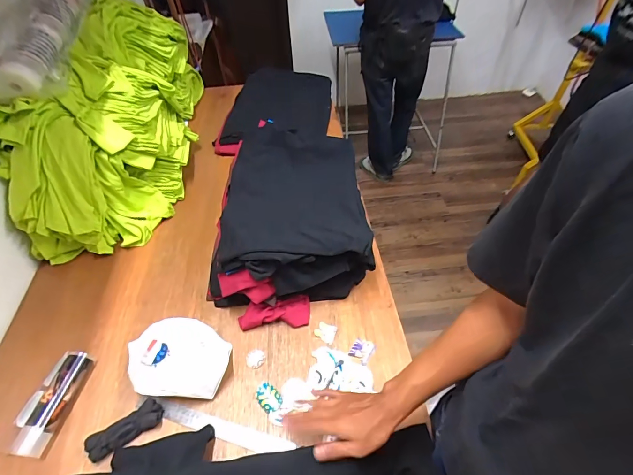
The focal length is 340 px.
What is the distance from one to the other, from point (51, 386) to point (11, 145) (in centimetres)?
54.3

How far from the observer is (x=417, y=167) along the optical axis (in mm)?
2380

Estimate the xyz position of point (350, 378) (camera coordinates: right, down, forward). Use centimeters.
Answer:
(7.0, 28.8, 69.0)

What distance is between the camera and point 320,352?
2.371 ft

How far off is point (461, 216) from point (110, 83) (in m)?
1.87

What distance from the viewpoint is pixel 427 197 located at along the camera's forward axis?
7.125ft

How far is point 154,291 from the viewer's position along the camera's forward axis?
0.84 m

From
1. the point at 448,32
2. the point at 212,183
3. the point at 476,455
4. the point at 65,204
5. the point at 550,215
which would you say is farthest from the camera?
the point at 448,32

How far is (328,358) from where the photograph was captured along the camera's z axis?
0.71m

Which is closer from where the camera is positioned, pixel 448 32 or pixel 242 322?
pixel 242 322

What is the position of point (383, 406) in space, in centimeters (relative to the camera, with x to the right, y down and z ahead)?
(10.2, 25.6, 51.1)

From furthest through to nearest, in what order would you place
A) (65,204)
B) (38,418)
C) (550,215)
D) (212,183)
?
1. (212,183)
2. (65,204)
3. (38,418)
4. (550,215)

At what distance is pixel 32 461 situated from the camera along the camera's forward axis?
61.2 cm

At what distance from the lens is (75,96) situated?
805 millimetres

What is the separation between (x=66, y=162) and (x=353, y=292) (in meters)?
0.73

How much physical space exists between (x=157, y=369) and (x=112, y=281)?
0.31 meters

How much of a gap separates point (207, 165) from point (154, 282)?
1.514 ft

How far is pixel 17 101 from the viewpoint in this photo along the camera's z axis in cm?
75.5

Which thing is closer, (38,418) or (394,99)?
(38,418)

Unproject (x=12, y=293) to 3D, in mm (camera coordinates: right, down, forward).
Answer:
(-759, 140, 844)

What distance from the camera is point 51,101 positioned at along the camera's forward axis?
791 millimetres

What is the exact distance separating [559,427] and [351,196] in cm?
67.4
